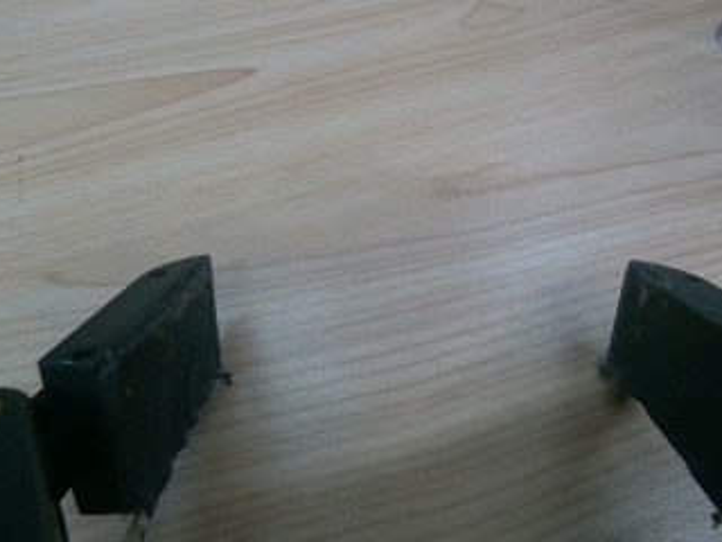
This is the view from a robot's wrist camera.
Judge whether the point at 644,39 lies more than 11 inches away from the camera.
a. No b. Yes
a. No
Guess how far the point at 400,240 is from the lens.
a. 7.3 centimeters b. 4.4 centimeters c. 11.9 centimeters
c. 11.9 centimeters
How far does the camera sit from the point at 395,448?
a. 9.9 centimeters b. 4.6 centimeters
a. 9.9 centimeters
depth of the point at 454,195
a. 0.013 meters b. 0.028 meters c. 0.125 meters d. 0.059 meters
c. 0.125 meters
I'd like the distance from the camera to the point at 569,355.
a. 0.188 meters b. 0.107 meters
b. 0.107 meters
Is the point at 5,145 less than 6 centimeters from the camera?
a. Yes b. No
b. No
